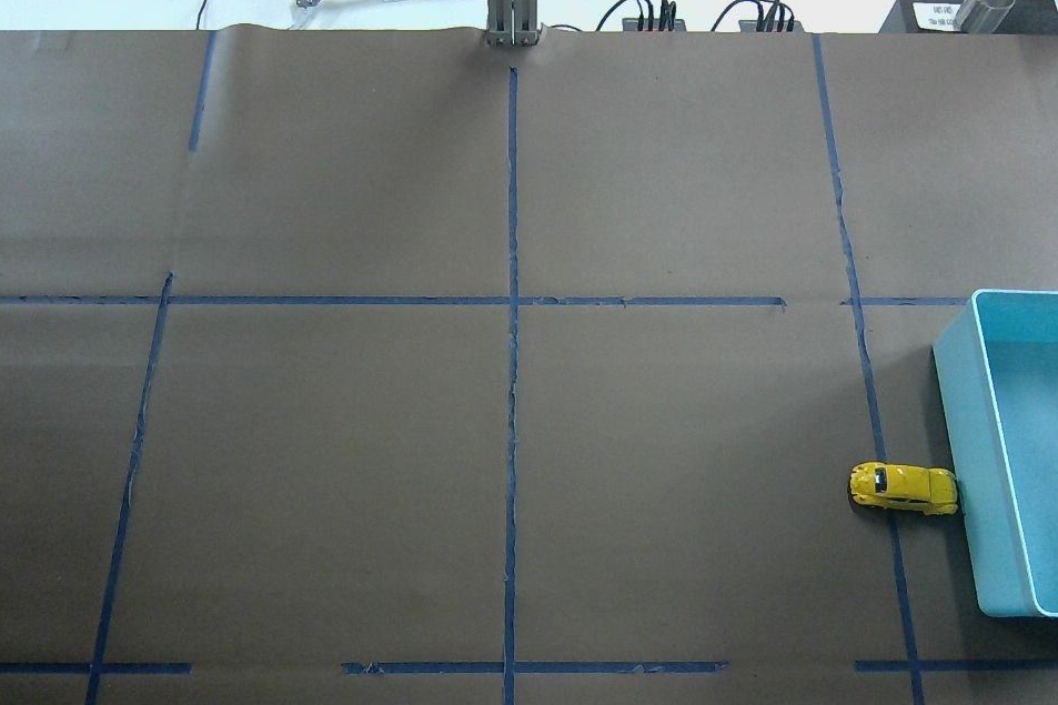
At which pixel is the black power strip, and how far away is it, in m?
(783, 19), 1.129 m
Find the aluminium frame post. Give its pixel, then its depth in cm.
(511, 19), 99.0 cm
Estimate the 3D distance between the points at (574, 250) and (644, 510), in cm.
32.1
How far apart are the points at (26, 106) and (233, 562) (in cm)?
66.4
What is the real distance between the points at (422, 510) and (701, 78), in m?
0.667
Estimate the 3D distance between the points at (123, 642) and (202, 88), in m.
0.678
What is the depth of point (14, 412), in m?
0.843
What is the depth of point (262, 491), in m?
0.818
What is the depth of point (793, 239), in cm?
93.2
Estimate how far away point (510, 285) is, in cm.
90.2
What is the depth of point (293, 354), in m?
0.868
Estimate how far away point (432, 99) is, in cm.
99.6
